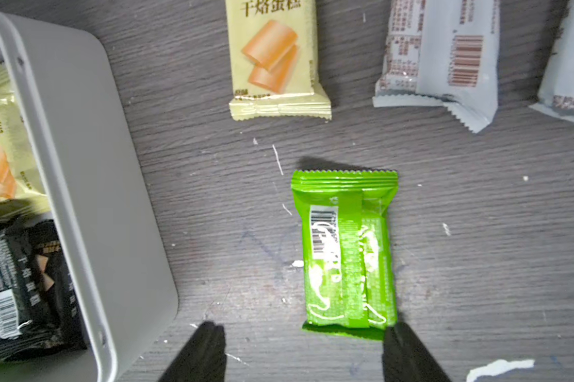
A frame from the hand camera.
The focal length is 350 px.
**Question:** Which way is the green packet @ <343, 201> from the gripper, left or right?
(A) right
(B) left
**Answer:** A

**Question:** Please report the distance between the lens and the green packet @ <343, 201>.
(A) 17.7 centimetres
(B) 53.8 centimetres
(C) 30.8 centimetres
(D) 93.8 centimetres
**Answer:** A

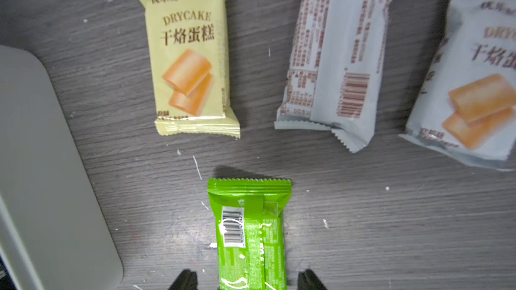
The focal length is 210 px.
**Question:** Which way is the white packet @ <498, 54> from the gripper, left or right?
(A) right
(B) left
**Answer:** A

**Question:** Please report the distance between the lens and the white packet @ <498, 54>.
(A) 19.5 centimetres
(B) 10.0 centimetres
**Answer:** B

